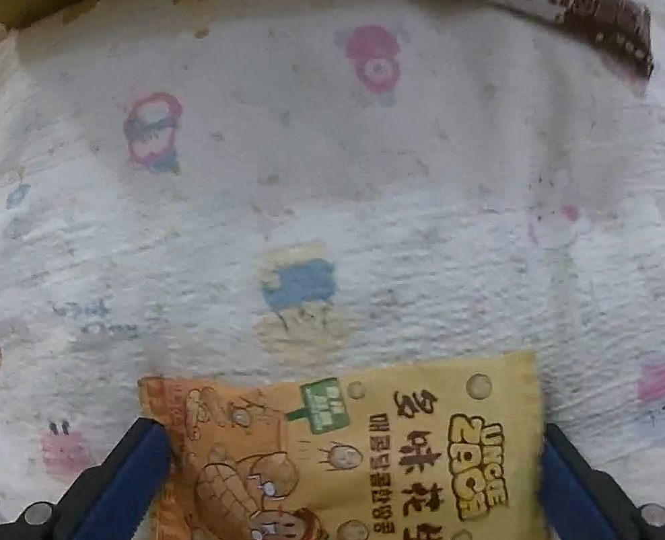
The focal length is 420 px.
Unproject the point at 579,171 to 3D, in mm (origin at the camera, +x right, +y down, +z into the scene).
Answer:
(73, -31, 105)

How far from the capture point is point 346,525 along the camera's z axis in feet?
0.297

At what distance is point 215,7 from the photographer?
12.2 cm

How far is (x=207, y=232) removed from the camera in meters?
0.112

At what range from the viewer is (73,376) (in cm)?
10.8

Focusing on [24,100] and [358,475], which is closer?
[358,475]

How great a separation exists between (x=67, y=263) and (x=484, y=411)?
0.129 meters

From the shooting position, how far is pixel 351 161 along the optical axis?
0.112 m

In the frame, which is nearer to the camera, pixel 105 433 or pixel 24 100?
pixel 105 433

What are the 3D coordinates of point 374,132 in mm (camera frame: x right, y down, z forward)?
(12, -39, 113)

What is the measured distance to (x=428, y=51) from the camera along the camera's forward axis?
0.377ft

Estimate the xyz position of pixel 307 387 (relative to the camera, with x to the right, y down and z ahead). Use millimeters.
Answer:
(-6, 29, 101)

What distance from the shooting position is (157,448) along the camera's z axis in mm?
92

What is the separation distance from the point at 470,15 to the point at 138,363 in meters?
0.151

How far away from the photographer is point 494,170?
108mm

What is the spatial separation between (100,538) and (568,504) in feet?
0.328

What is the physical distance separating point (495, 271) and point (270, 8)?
0.366 feet

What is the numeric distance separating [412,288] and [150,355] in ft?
0.246

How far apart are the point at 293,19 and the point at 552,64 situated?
0.086 meters

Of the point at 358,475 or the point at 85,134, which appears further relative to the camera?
the point at 85,134

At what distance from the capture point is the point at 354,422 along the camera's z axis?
96 mm
